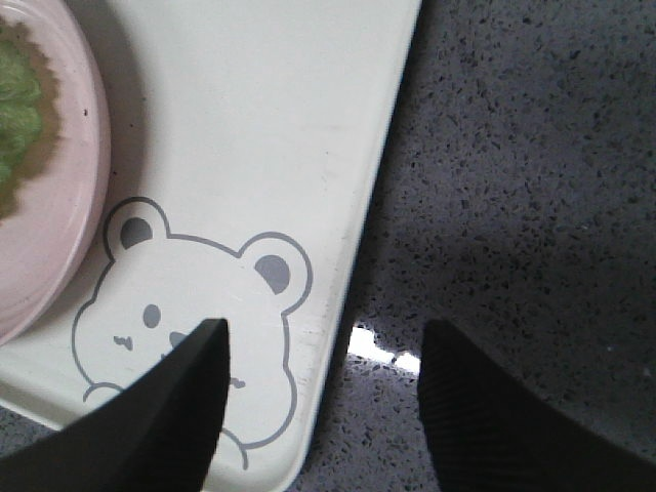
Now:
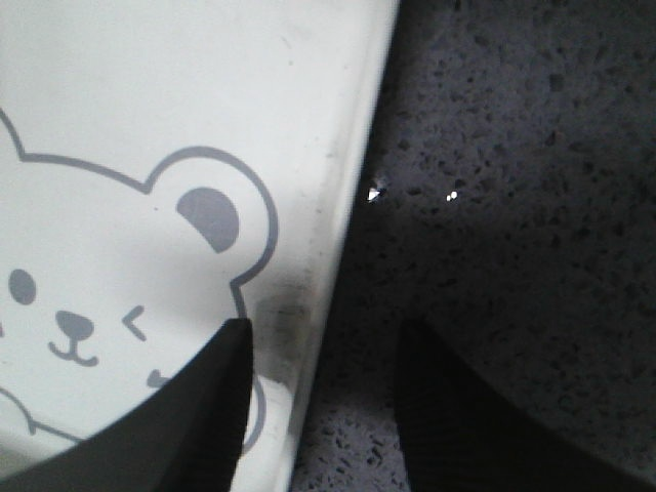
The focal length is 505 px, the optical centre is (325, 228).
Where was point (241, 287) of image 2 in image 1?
[287, 316]
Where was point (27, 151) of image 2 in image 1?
[172, 232]
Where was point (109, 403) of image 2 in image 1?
hidden
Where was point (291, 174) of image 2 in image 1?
[322, 248]
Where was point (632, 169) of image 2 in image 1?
[507, 251]
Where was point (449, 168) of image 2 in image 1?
[411, 248]
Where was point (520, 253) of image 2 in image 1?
moved
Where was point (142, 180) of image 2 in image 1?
[237, 250]
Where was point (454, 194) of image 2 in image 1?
[414, 262]
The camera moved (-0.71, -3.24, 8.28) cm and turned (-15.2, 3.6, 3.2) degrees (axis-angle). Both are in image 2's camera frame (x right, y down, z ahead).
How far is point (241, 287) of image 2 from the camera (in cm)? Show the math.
In image 1: (287, 316)
Lens distortion: small
With the camera's turn undone = (287, 316) rotated by (15.2, -3.6, -3.2) degrees = (257, 184)
Disparity in y = 184 - 287 = -103 px
Pixels from centre = 184 - 228 = -44 px
Depth = (focal length * move down - pixels from centre * move ahead) / disparity = (505 * (-3.24) - (-44) * 8.28) / (-103) = (-1636.2 - (-364.32)) / (-103) = -1271.88 / (-103) = 12.3 cm
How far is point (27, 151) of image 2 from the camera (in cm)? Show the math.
In image 1: (172, 232)
Lens distortion: small
With the camera's turn undone = (172, 232) rotated by (15.2, -3.6, -3.2) degrees = (128, 104)
Disparity in x = 128 - 27 = 101 px
Pixels from centre = 128 - 325 = -197 px
Depth = (focal length * move right - pixels from centre * move ahead) / disparity = (505 * (-0.71) - (-197) * 8.28) / 101 = (-358.55 - (-1631.16)) / 101 = 1272.61 / 101 = 12.6 cm
